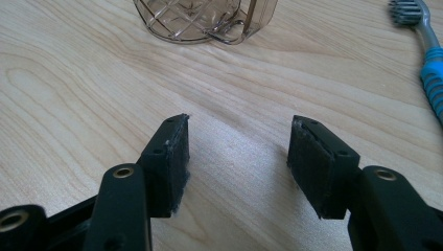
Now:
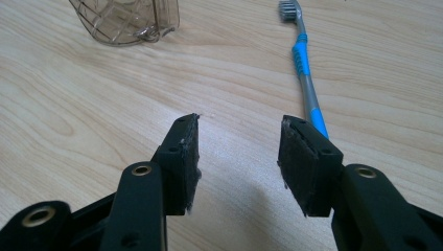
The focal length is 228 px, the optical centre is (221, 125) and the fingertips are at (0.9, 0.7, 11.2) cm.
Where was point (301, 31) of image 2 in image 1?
[433, 44]
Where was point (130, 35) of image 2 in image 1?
[198, 30]
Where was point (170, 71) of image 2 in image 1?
[251, 86]
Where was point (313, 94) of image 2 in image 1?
out of view
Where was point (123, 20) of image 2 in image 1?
[192, 9]
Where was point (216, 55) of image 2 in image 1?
[312, 69]
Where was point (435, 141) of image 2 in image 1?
out of view
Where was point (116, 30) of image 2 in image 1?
[182, 23]
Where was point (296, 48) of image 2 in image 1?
[432, 69]
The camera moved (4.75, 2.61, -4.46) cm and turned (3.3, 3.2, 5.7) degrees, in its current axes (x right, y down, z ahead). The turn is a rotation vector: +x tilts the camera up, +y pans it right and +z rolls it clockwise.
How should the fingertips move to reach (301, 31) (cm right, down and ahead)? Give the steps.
Same point in image 1: (433, 44)
Lens distortion: small
Without the rotation = (433, 44) rotated by (-3.3, -3.2, -5.7) degrees = (399, 43)
Disparity in x = 399 - 301 = 98 px
Pixels from centre = 399 - 221 = 178 px
Depth = (focal length · move right - pixels from centre · move ahead) / disparity = (228 · 4.75 - 178 · (-4.46)) / 98 = (1083 - (-793.88)) / 98 = 1876.88 / 98 = 19.2 cm
Right of the camera = (x - centre x) · depth / focal length = (301 - 221) · 19.2 / 228 = 6.7 cm
Down from the camera = (y - centre y) · depth / focal length = (31 - 125) · 19.2 / 228 = -7.9 cm
From the fingertips = (right, down, depth) - fingertips = (6.7, -7.9, 19.2) - (0.9, 0.7, 11.2) = (5.8, -8.6, 8.0) cm
Would the fingertips close on that exact spot? no
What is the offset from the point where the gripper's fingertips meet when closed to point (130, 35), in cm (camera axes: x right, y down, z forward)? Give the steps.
Same point in image 1: (198, 30)
Lens distortion: small
Without the rotation = (198, 30) rotated by (-3.3, -3.2, -5.7) degrees = (177, 48)
Disparity in x = 177 - 130 = 47 px
Pixels from centre = 177 - 221 = -44 px
Depth = (focal length · move right - pixels from centre · move ahead) / disparity = (228 · 4.75 - (-44) · (-4.46)) / 47 = (1083 - 196.24) / 47 = 886.76 / 47 = 18.9 cm
Right of the camera = (x - centre x) · depth / focal length = (130 - 221) · 18.9 / 228 = -7.5 cm
Down from the camera = (y - centre y) · depth / focal length = (35 - 125) · 18.9 / 228 = -7.5 cm
From the fingertips = (right, down, depth) - fingertips = (-7.5, -7.5, 18.9) - (0.9, 0.7, 11.2) = (-8.4, -8.2, 7.7) cm
Would the fingertips close on that exact spot? no
